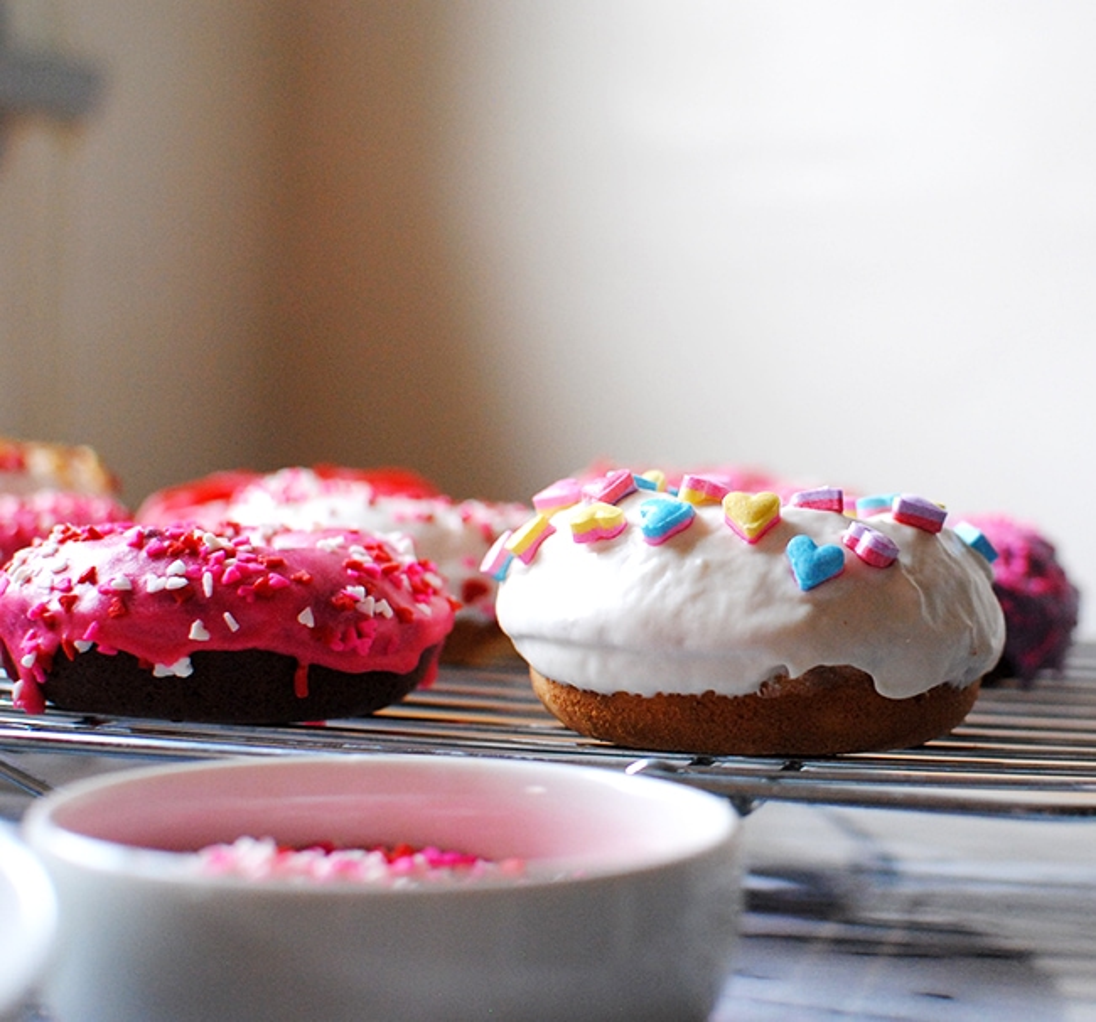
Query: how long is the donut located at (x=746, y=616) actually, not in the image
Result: 8.9 cm.
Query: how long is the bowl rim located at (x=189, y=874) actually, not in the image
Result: 9.0 cm.
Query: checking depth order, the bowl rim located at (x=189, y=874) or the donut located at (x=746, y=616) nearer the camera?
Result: The bowl rim.
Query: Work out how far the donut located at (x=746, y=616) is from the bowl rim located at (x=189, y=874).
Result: 13.8 cm.
